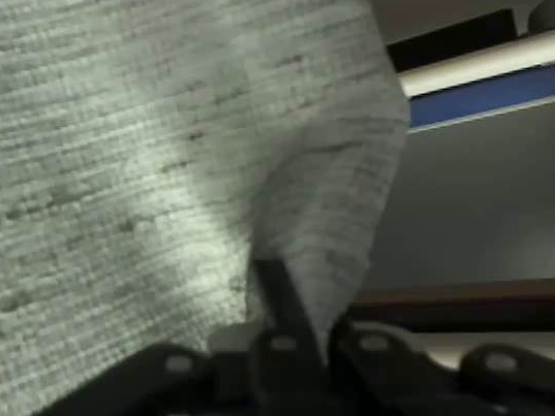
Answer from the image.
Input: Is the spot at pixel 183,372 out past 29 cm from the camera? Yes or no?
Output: no
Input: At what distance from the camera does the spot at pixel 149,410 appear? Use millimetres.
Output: approximately 109 mm
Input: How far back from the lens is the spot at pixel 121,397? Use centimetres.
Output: approximately 10.9 cm
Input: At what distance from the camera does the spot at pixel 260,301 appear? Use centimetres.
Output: approximately 14.8 cm
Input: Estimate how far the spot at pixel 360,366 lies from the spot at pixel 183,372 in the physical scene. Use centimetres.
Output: approximately 2.8 cm
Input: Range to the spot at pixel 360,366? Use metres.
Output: approximately 0.124 m
